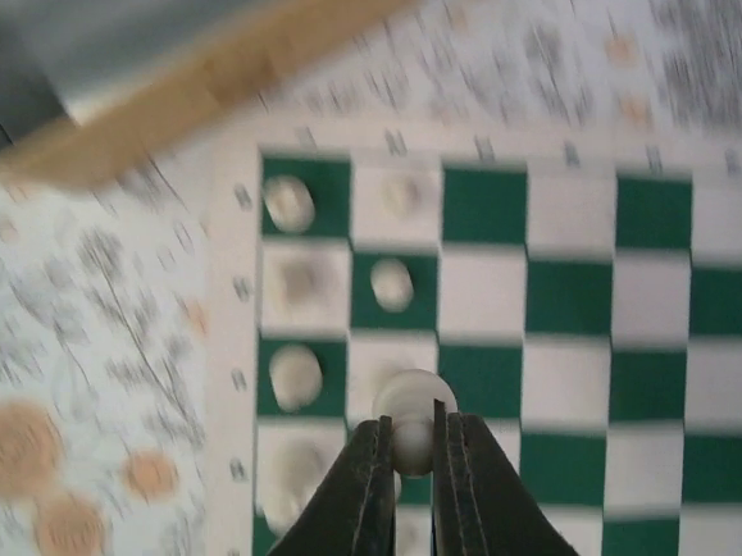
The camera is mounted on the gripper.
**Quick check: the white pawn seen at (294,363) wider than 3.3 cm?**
No

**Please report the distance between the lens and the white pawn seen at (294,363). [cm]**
It's 22.3 cm away.

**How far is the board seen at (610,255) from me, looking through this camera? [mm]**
It's roughly 237 mm from the lens.

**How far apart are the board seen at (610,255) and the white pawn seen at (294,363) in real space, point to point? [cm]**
About 14.1 cm, straight-line.

